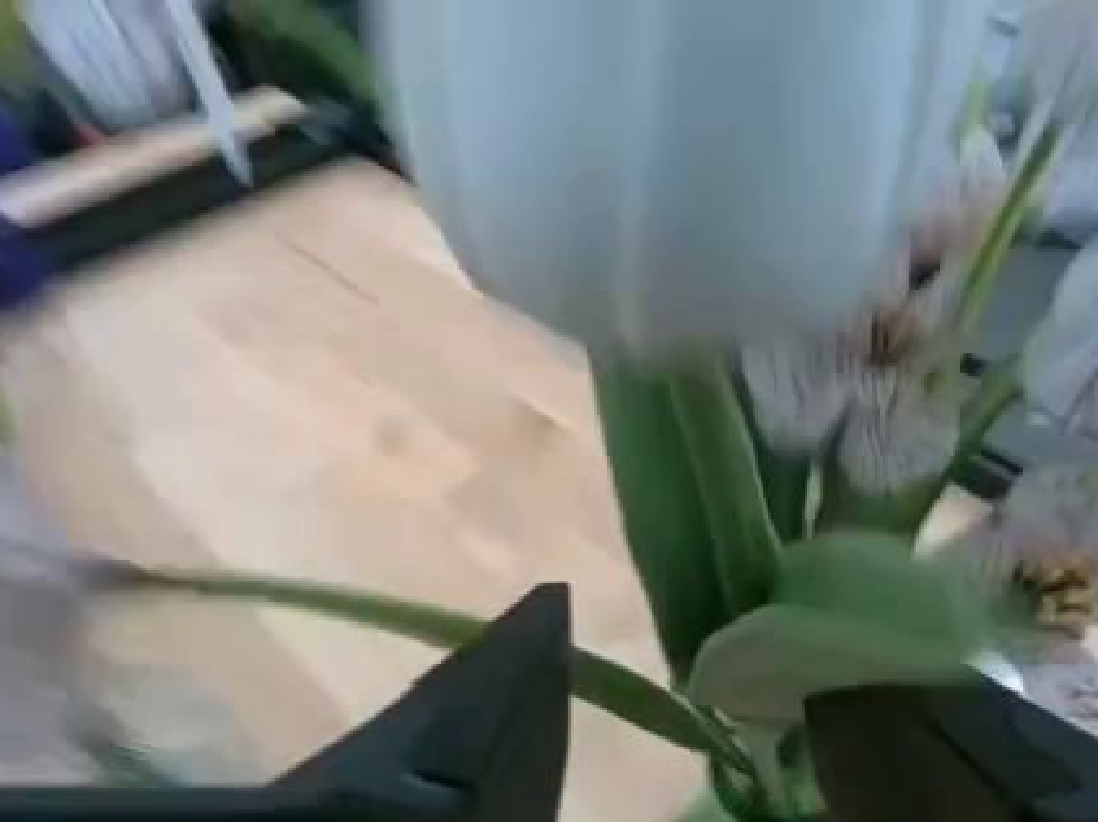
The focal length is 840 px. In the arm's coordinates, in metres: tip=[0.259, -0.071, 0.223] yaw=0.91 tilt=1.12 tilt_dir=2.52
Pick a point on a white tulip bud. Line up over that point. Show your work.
White tulip bud: pixel (660, 156)
Spot straight below the gripper: (693, 614)
Offset right in the picture ≈ -0.001 m
Offset up in the picture ≈ -0.003 m
Picture right, in the arm's axes = (cos(yaw), sin(yaw)) = (cos(0.91), sin(0.91)) = (0.614, 0.790)
Picture up, in the arm's axes = (-sin(yaw), cos(yaw)) = (-0.790, 0.614)
Move = offset right · picture right + offset up · picture up = -0.001 · (0.614, 0.790) + (-0.003) · (-0.790, 0.614) = (0.002, -0.003) m
Target = tip + move = (0.259, -0.071) + (0.002, -0.003) = (0.261, -0.074) m
Length of the move = √(0.002² + (-0.003)²) = 0.004 m
Already lined up (within 0.02 m)? 0.004 < 0.02, so yes
